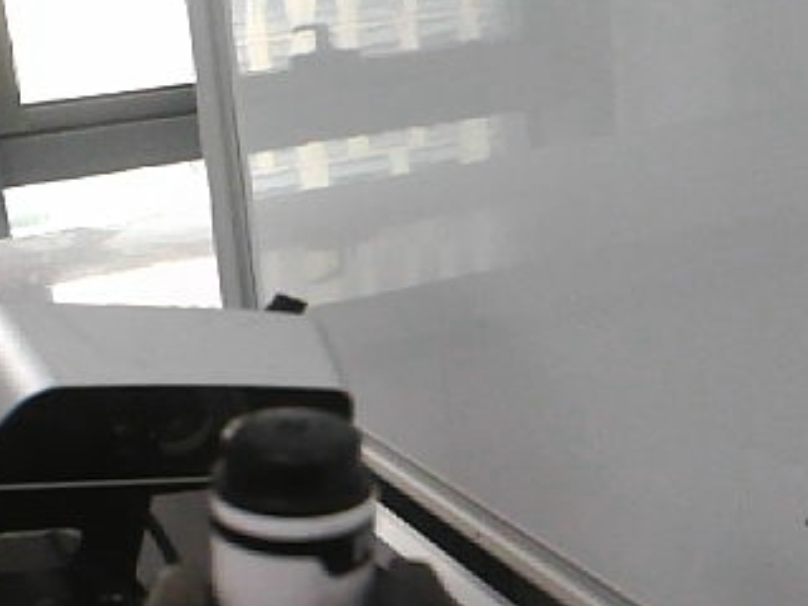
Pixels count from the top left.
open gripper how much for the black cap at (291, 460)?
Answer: 1.3cm
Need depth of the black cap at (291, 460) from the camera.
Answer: 10.7cm
